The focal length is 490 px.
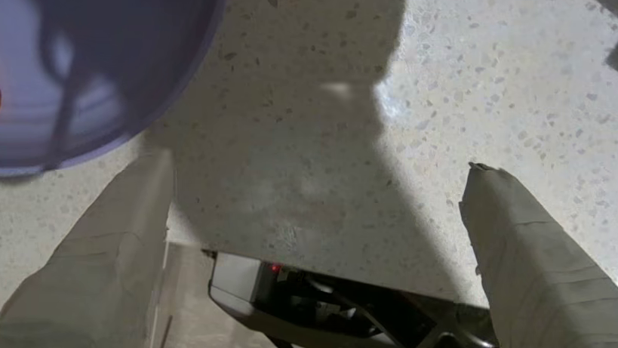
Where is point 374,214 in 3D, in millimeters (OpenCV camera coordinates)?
(31, 20, 239)

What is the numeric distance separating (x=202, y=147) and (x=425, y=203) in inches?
4.28

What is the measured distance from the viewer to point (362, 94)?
0.212 meters

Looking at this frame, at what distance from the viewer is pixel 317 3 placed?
194 millimetres

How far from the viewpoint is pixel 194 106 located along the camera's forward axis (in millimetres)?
211

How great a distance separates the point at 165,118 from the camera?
0.212 metres

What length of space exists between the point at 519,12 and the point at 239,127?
12.1 cm

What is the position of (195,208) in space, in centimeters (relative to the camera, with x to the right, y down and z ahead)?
(-5.6, 1.7, 23.3)

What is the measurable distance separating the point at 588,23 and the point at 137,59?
177mm

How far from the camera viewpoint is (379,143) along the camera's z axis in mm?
222

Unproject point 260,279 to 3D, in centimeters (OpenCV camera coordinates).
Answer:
(-2.6, 5.6, 25.5)

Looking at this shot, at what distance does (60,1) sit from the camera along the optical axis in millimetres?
181

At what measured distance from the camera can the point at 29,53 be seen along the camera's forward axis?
0.614 feet

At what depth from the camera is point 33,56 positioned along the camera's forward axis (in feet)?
0.616

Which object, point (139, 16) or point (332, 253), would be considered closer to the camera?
point (139, 16)

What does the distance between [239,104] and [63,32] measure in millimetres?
75

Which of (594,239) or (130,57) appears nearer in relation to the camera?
(130,57)

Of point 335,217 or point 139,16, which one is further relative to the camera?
point 335,217

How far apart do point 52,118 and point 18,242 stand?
0.072m

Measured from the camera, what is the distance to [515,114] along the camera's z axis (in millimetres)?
218

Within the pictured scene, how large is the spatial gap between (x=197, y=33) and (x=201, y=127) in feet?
0.164
